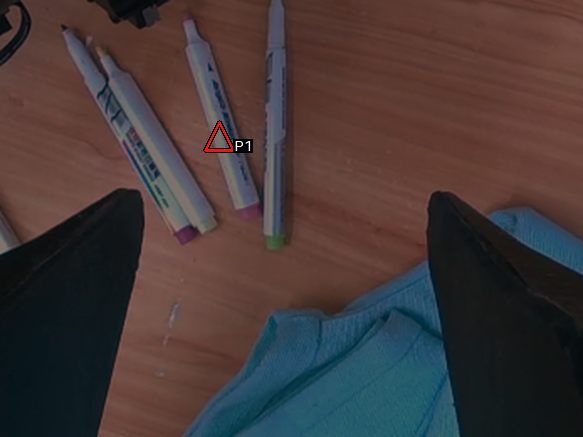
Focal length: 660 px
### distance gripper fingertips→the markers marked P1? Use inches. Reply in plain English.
That's about 7.3 inches.

